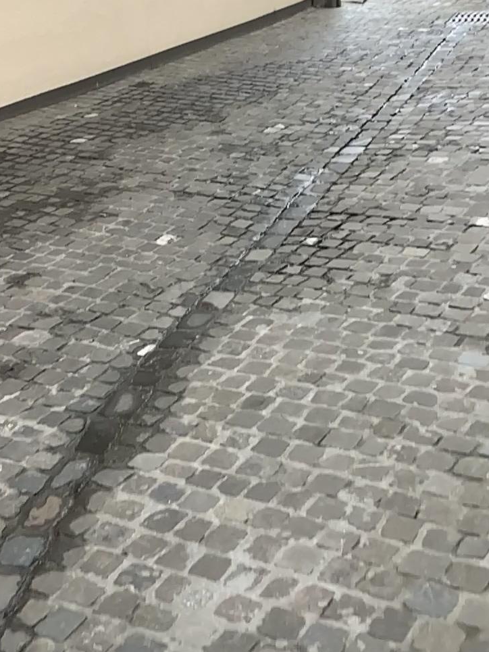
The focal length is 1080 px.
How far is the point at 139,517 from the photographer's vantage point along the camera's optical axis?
278 cm

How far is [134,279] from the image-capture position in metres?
4.29

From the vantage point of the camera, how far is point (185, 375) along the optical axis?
3483 millimetres

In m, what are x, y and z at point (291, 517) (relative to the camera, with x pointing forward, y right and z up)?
(2.72, 0.12, -0.47)

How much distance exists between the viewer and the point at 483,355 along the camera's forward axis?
11.2 ft

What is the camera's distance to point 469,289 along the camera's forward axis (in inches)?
153

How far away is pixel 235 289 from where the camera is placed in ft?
13.4

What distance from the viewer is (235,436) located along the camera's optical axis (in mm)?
3109

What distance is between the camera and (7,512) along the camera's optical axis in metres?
2.86

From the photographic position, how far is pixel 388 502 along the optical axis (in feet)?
8.99
